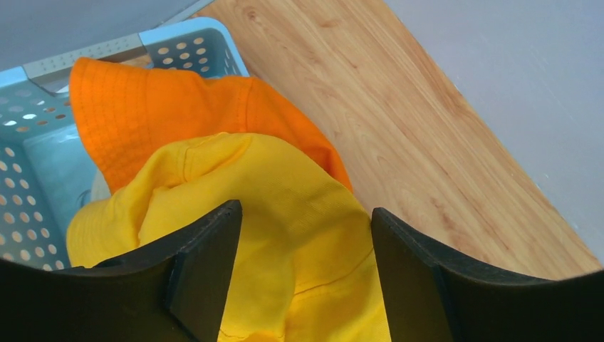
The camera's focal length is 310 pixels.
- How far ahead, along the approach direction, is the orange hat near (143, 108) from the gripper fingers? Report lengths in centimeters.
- 8.6 centimeters.
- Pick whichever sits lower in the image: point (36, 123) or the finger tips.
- The finger tips.
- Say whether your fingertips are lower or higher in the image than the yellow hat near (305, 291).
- Higher.
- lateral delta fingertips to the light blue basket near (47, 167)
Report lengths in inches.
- Left: 9.4 inches.
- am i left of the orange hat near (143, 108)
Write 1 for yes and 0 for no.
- 0
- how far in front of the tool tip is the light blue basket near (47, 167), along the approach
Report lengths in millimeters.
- 97 millimeters.
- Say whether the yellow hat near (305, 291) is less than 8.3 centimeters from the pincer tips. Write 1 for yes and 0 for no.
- 1
